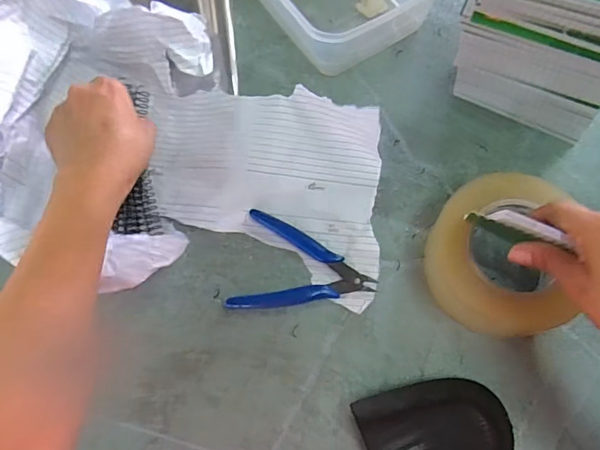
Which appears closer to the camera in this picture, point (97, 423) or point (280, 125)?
point (97, 423)

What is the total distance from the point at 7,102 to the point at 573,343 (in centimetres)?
48.7

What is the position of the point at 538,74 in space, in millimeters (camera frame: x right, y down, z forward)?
(204, -129, 373)

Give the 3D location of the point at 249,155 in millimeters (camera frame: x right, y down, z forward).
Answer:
(-43, -62, 422)

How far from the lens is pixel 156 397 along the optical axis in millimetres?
369

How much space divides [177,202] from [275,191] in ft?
0.29

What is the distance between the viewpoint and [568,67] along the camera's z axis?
353 millimetres

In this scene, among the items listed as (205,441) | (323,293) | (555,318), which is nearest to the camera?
(555,318)

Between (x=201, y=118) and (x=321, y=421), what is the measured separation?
0.29 m

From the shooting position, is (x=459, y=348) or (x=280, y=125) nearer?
(x=459, y=348)

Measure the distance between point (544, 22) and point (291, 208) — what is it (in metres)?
0.25

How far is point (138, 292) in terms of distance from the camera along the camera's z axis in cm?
39.9

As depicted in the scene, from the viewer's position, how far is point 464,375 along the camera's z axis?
0.36 meters

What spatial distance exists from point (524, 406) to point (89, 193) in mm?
360

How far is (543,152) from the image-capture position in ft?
1.41

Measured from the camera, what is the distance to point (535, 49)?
356mm

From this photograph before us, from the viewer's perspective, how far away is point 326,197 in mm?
419

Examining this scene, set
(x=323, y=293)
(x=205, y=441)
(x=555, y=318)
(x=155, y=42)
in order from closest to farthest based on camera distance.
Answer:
(x=555, y=318) → (x=205, y=441) → (x=323, y=293) → (x=155, y=42)

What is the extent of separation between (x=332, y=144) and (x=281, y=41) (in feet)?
0.51

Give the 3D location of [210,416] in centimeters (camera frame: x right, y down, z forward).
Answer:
(-6.6, 14.7, 36.2)

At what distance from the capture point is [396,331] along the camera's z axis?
378mm

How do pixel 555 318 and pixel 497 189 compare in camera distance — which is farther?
pixel 497 189

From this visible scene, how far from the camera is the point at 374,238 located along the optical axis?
40.0cm
